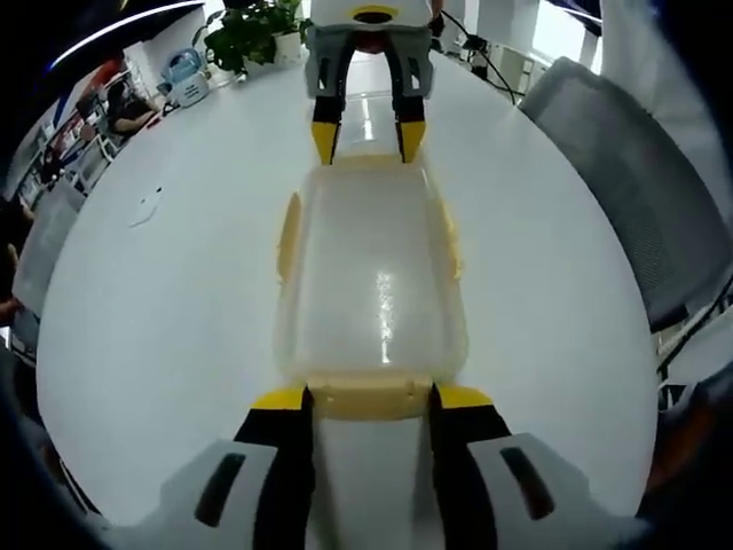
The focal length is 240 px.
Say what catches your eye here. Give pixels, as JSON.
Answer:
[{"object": "white table", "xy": [149, 309]}, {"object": "clear plastic container", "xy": [372, 287]}, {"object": "grey chair", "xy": [641, 172]}, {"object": "potted plant", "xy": [258, 34]}]

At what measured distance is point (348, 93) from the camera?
0.315 metres

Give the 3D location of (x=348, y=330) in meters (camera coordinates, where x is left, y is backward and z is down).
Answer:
(0.013, -0.134, 0.032)

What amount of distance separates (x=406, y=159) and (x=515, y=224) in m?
0.111

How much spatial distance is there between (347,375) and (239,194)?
19.4 cm

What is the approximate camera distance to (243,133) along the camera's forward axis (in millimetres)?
269

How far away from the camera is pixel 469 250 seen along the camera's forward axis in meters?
0.167

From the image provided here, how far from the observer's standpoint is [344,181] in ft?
0.627

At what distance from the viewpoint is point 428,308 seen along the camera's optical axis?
0.138m

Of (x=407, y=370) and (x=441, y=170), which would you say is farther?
(x=441, y=170)

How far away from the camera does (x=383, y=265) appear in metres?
0.152

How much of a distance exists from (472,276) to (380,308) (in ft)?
0.226

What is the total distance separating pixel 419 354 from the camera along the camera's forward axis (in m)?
0.126

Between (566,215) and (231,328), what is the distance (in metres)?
0.316

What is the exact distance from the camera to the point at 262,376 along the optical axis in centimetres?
12.9

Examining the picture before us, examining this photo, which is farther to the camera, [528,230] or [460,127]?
[460,127]

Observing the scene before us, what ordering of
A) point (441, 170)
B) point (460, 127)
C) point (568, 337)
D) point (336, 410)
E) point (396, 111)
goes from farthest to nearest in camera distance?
1. point (460, 127)
2. point (441, 170)
3. point (396, 111)
4. point (568, 337)
5. point (336, 410)

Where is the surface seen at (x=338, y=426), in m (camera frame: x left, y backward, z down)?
(0.018, -0.114, 0.083)
